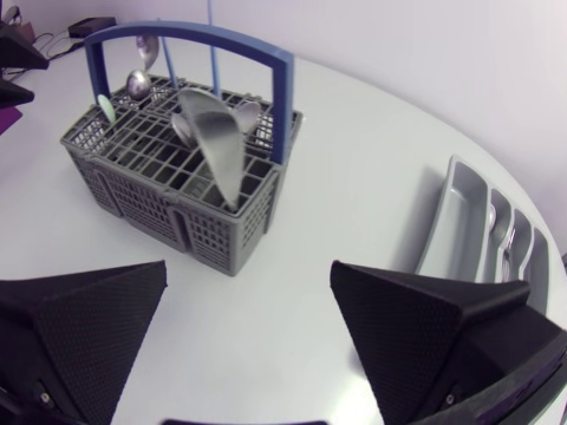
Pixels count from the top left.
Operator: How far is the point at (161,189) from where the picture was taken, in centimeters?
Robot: 18.3 cm
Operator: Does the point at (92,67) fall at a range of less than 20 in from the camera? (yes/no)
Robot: yes
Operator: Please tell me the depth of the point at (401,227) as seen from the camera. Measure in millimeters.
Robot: 351 mm
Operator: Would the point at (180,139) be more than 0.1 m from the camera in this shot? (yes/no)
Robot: yes
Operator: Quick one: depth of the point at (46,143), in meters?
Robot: 0.342 m
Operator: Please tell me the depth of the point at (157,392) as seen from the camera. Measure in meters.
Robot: 0.194 m
